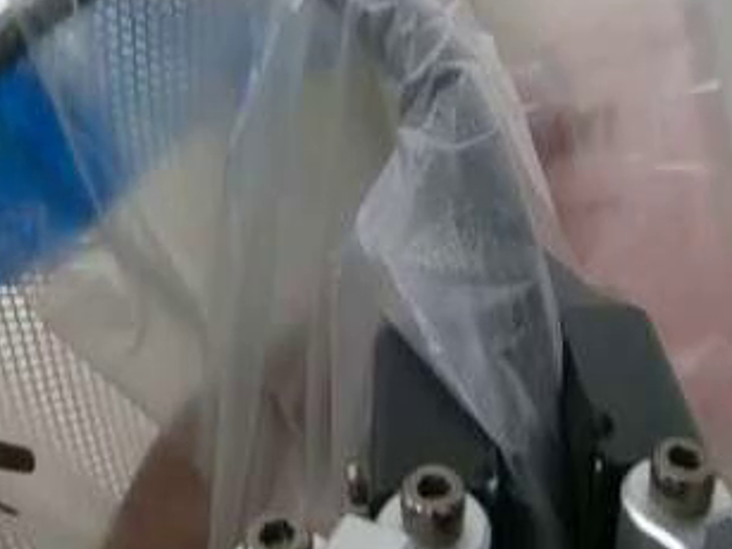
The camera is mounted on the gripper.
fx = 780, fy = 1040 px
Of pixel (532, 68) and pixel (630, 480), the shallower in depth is pixel (630, 480).
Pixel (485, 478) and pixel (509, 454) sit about 0.7 centimetres from each other.
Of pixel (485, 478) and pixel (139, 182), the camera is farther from pixel (139, 182).
